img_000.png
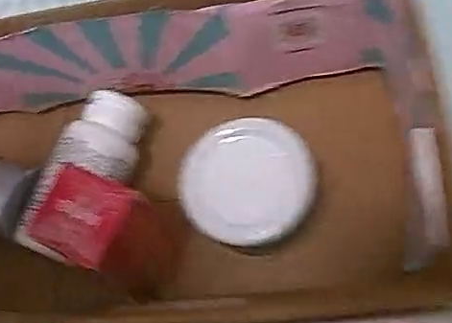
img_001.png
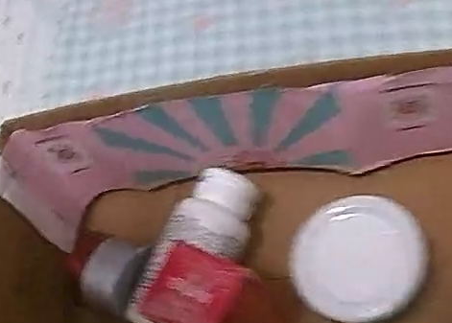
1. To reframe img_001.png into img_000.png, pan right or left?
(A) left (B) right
B
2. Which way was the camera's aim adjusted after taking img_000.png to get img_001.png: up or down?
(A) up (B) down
A
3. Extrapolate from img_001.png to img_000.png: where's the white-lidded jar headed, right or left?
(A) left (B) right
A
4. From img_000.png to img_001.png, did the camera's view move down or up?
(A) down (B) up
B
